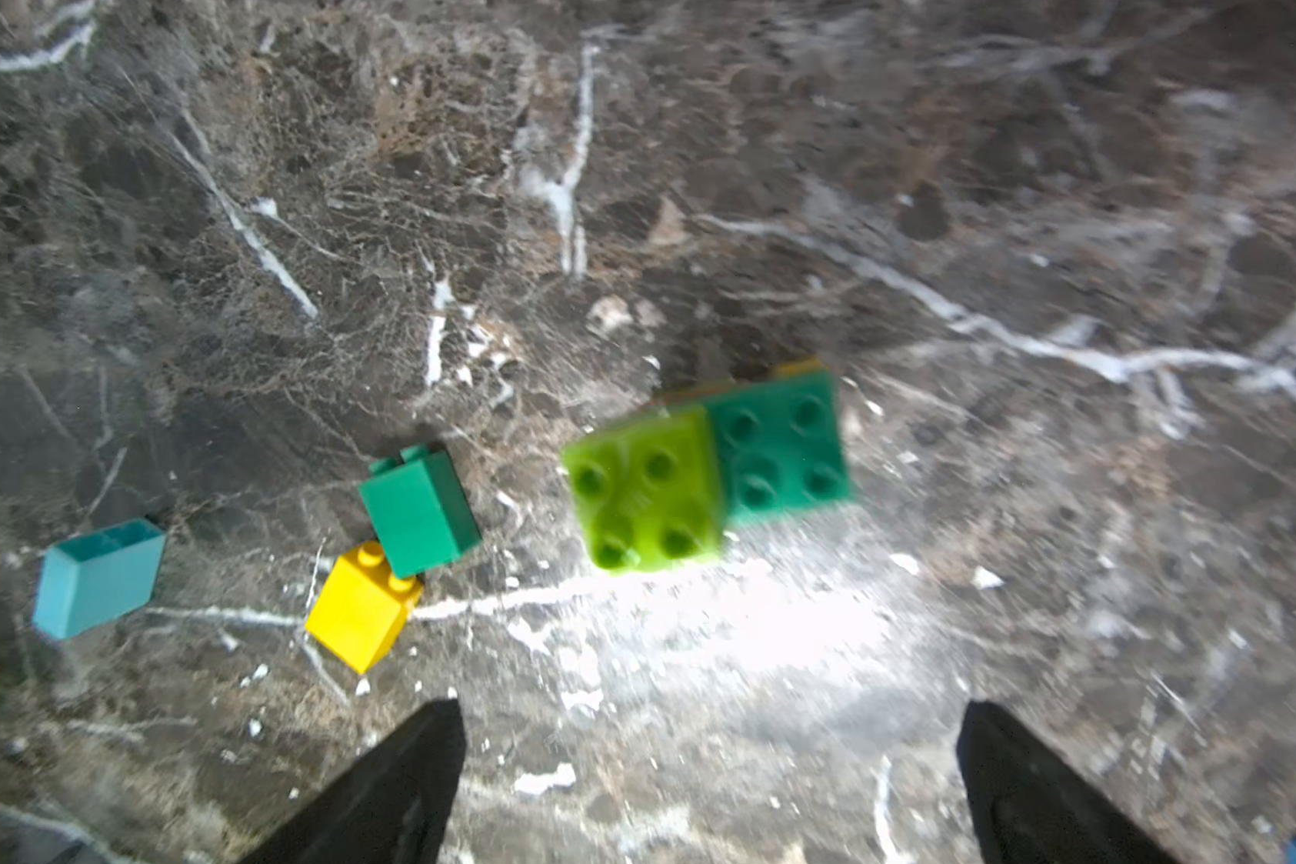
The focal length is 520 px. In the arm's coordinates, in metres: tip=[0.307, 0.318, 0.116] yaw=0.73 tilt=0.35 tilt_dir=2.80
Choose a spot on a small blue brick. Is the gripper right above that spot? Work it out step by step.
Small blue brick: pixel (102, 567)
Going straight down, the gripper lands at: (757, 520)
Gap right in the picture ~ -0.275 m
Gap up in the picture ~ -0.029 m
Picture right, in the arm's axes = (cos(yaw), sin(yaw)) = (cos(0.73), sin(0.73)) = (0.745, 0.667)
Picture up, in the arm's axes = (-sin(yaw), cos(yaw)) = (-0.667, 0.745)
Move = gap right * picture right + gap up * picture up = -0.275 * (0.745, 0.667) + (-0.029) * (-0.667, 0.745) = (-0.186, -0.205) m
New position = tip + move = (0.307, 0.318) + (-0.186, -0.205) = (0.121, 0.113) m
Length of the move = sqrt((-0.186)**2 + (-0.205)**2) = 0.277 m
Lined up (within 0.02 m)? 0.277 >= 0.02, so no
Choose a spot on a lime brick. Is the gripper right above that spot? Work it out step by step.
Lime brick: pixel (641, 471)
Going straight down, the gripper lands at: (757, 520)
Gap right in the picture ~ -0.019 m
Gap up in the picture ~ 0.037 m
Picture right, in the arm's axes = (cos(yaw), sin(yaw)) = (cos(0.73), sin(0.73)) = (0.745, 0.667)
Picture up, in the arm's axes = (-sin(yaw), cos(yaw)) = (-0.667, 0.745)
Move = gap right * picture right + gap up * picture up = -0.019 * (0.745, 0.667) + 0.037 * (-0.667, 0.745) = (-0.039, 0.015) m
New position = tip + move = (0.307, 0.318) + (-0.039, 0.015) = (0.268, 0.333) m
Length of the move = sqrt((-0.039)**2 + 0.015**2) = 0.042 m
Lined up (within 0.02 m)? 0.042 >= 0.02, so no
